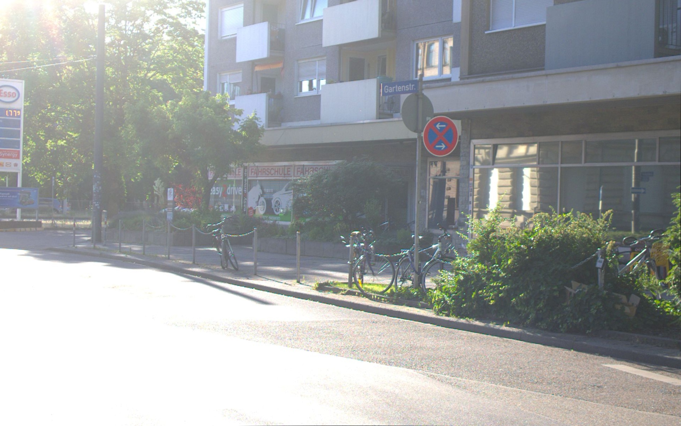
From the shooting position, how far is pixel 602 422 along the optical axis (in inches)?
339

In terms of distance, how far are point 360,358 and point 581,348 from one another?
2.92 m

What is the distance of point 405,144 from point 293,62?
8395 mm

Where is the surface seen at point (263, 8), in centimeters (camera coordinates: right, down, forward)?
(-306, -807, 4943)

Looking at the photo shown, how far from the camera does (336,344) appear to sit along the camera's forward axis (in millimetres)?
13332

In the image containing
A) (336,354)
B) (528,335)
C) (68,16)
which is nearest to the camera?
(336,354)

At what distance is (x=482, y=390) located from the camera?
33.4ft

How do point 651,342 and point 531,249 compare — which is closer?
point 651,342

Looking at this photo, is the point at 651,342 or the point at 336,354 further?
the point at 651,342

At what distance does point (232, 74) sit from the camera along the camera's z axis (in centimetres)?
5190

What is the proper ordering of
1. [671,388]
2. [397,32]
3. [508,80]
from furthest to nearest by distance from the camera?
[397,32]
[508,80]
[671,388]

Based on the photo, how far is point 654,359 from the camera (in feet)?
41.0

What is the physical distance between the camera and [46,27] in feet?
213

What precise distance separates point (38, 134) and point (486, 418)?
65.4 metres

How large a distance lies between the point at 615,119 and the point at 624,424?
666 inches

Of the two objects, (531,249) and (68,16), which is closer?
(531,249)

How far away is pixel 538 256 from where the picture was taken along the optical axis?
1518cm

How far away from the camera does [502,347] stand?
13.6 meters

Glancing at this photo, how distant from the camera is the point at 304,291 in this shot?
820 inches

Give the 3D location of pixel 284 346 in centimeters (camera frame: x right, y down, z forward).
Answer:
(-57, 146, 1295)

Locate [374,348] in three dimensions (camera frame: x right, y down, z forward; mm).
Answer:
(390, 1488, 13008)

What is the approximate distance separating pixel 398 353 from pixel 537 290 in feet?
9.86

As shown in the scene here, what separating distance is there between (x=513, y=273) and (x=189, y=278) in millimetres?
10087
